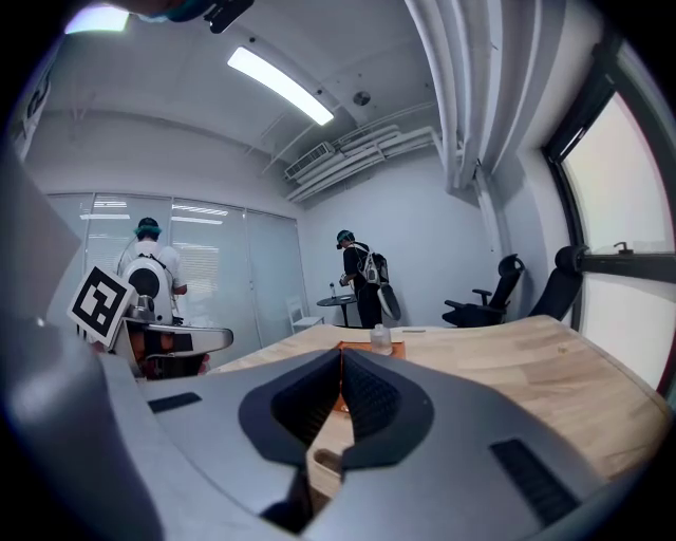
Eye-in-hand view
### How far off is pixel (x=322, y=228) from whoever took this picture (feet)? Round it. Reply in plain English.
I'd estimate 10 ft.

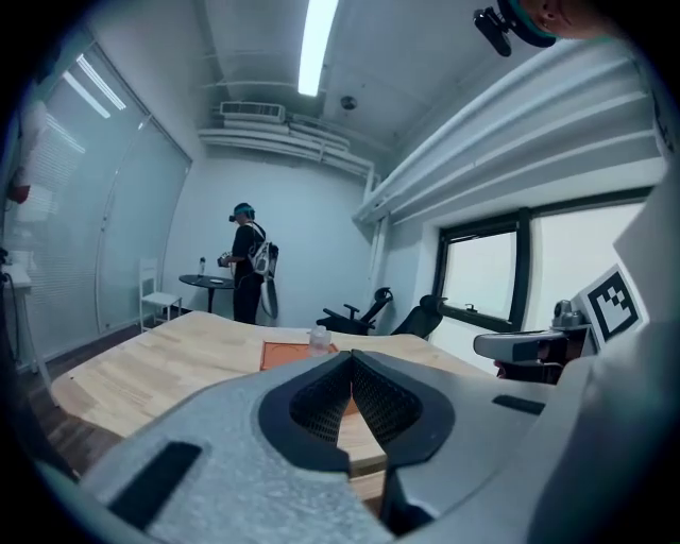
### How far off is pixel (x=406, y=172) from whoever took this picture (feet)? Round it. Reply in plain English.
I'd estimate 4 ft.

